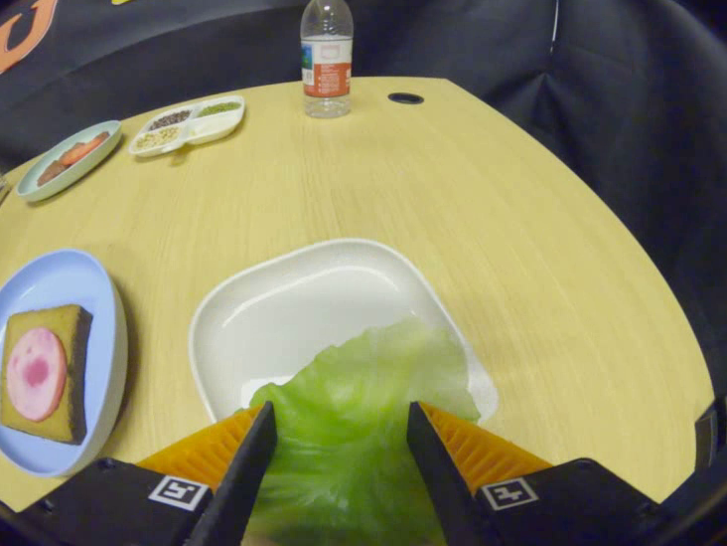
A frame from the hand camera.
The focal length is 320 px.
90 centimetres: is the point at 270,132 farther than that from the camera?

No.

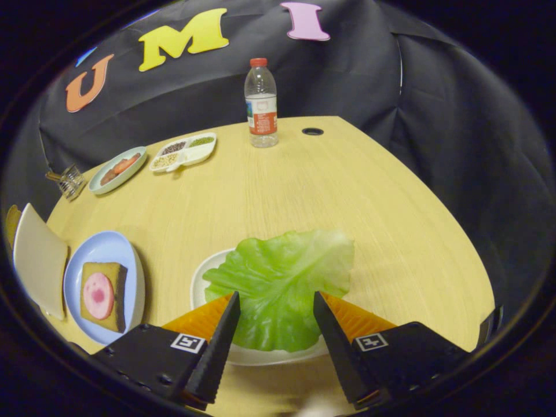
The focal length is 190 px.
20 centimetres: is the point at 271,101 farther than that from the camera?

Yes.

